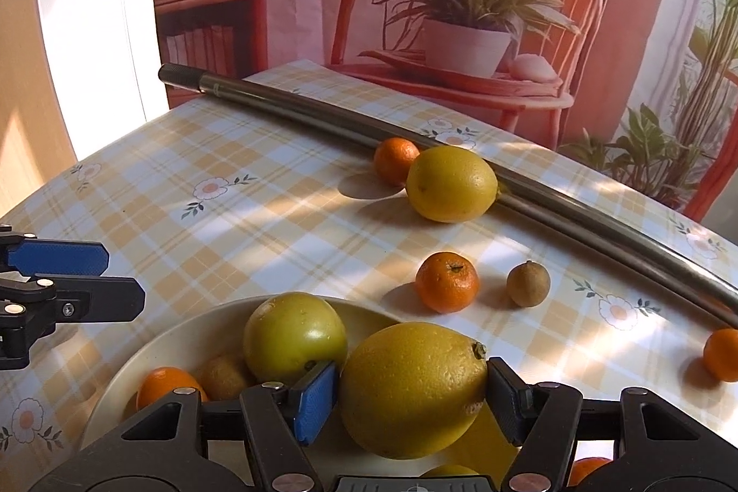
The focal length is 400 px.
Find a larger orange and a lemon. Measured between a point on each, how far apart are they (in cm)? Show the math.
Larger orange: pixel (162, 380), depth ≈ 14.8 cm
Lemon: pixel (411, 387), depth ≈ 11.9 cm
Offset in the image plane ≈ 11.0 cm
Depth offset = 14.8 - 11.9 = 2.9 cm
Straight-line distance = sqrt(offset in the image plane^2 + depth offset^2) = sqrt(11.0^2 + 2.9^2) = 11.4 cm
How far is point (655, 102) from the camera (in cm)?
61.9
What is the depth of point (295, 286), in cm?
23.5
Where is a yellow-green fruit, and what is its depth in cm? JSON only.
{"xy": [294, 328], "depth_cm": 15.7}
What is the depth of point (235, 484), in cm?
5.4
